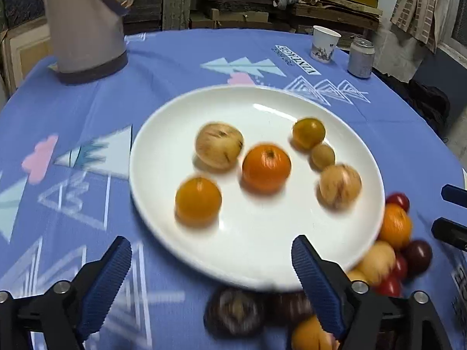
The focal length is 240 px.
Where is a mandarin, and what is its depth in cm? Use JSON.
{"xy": [266, 168], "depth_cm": 20.1}
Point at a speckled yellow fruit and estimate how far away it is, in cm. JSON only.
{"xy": [219, 145], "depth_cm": 21.9}
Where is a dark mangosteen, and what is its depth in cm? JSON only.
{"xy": [235, 312], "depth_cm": 14.0}
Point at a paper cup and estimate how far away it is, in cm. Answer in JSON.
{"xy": [325, 43], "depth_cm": 46.4}
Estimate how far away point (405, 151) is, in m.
0.295
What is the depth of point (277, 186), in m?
0.212
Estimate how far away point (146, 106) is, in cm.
33.0
